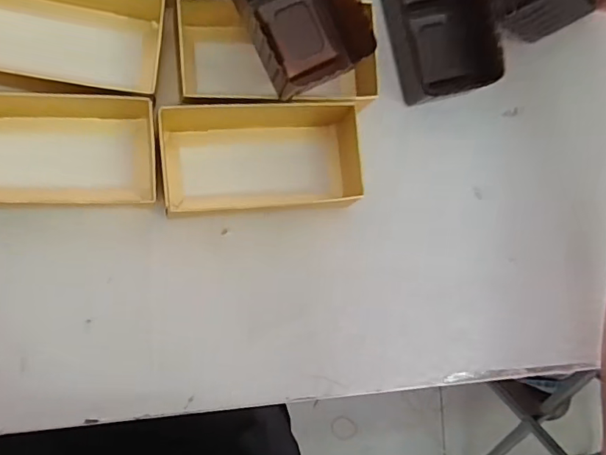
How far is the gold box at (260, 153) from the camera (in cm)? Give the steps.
Endpoints: (160, 162), (359, 150)
Actual size ~ 11.8 cm
Size in pixels = sqrt((359 - 160)**2 + (162 - 150)**2) = 199 px
Focal length ~ 520 px
Depth = focal length * actual size / size in pixels = 520 * 11.8 / 199 = 30.8 cm
